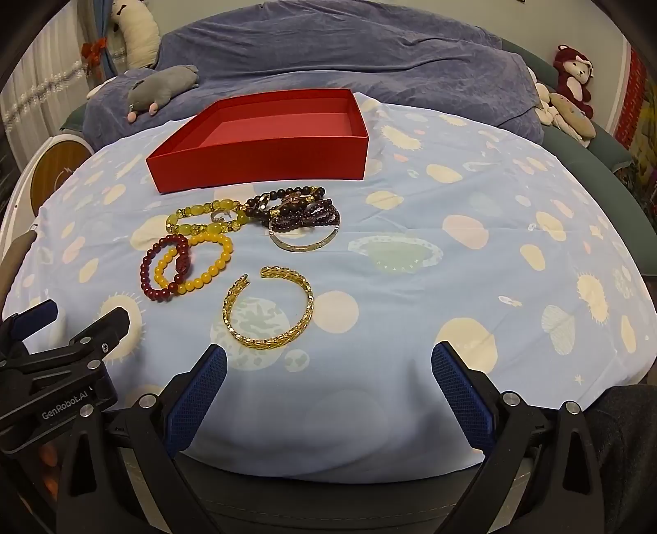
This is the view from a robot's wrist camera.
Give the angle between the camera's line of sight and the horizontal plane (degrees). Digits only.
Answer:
51
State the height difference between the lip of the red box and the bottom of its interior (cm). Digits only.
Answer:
5
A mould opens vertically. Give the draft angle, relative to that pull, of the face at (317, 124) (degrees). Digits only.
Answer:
89
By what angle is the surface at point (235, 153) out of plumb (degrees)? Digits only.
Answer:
0
